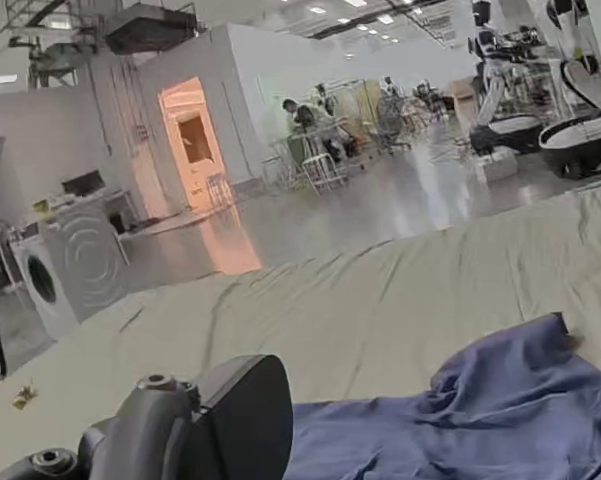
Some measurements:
the surface at 436,64 distance to camera ... 6.7 m
the surface at 290,213 depth value ... 5.1 m
dist the surface at 235,17 to the surface at 224,182 ... 3.1 m
closer one (the surface at 235,17, the surface at 80,270) ... The surface at 80,270
